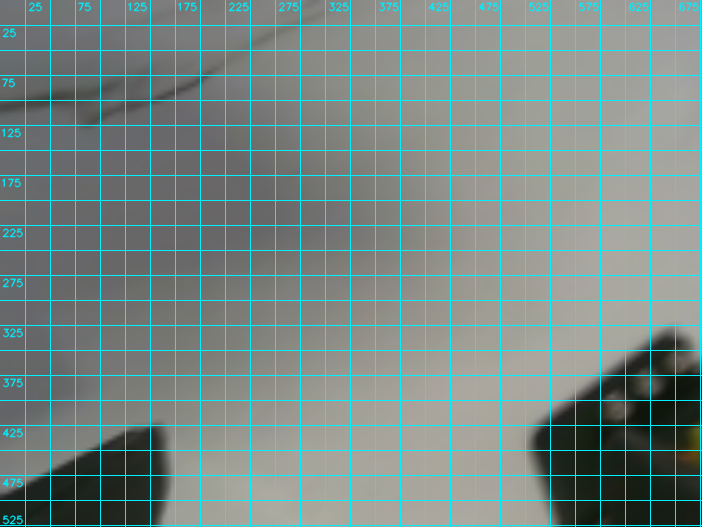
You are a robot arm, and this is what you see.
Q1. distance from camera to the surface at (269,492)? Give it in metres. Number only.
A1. 0.184

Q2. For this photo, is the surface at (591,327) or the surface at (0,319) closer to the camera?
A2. surface at (0,319)

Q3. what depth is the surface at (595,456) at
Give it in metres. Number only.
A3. 0.230

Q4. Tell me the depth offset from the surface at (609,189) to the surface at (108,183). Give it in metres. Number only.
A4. -0.072

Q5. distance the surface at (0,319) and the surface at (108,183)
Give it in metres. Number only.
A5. 0.035

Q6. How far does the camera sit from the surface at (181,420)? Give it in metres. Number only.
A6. 0.173

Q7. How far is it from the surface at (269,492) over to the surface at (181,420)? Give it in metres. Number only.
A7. 0.029

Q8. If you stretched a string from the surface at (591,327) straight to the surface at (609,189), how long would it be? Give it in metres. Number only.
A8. 0.042

